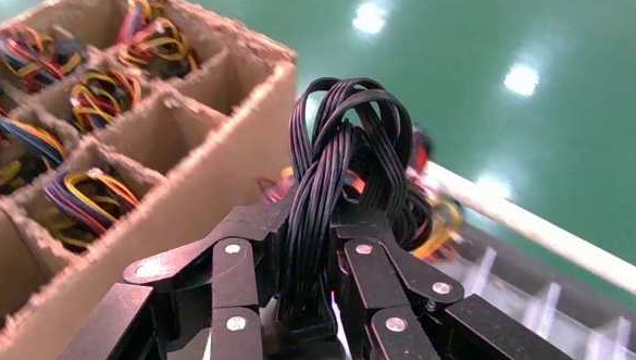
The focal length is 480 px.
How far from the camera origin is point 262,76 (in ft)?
1.700

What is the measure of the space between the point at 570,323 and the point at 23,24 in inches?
26.53

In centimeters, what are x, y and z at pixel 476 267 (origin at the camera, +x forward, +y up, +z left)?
(57.7, -10.3, -18.7)

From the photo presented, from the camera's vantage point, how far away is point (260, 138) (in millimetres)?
477

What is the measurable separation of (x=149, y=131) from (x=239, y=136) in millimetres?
98

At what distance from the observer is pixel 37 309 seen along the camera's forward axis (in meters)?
0.294

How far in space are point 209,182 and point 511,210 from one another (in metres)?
0.339

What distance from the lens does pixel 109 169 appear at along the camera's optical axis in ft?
1.337

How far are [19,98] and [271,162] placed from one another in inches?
10.04

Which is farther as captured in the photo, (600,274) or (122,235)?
(600,274)

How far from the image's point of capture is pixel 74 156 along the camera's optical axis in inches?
15.58

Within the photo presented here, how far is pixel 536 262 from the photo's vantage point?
57.2 cm

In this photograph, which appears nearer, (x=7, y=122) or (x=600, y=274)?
(x=7, y=122)

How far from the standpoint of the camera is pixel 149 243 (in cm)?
37.3

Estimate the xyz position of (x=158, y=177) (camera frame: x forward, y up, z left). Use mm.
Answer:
(398, 2, 137)

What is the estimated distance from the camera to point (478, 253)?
581 mm

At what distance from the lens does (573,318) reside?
0.558 metres

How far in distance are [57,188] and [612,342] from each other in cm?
56.8

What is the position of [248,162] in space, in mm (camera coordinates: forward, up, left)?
(469, 17, 70)

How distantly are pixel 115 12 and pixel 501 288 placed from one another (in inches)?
22.26
